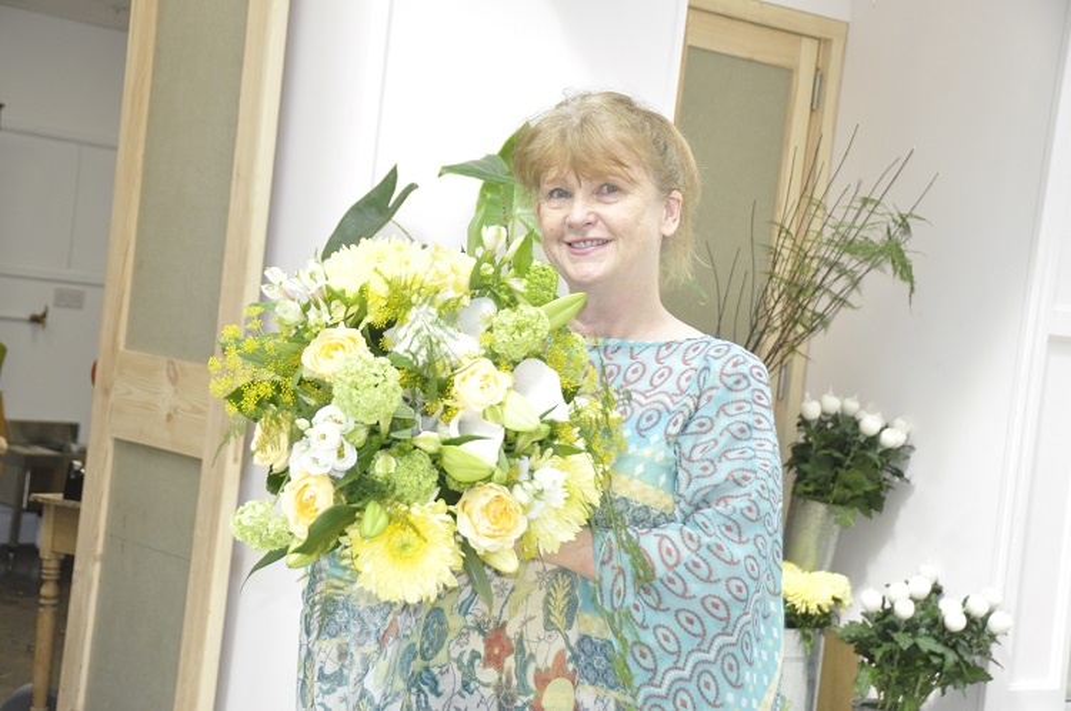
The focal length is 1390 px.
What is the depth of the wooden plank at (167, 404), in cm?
286.9
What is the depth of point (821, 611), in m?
3.957
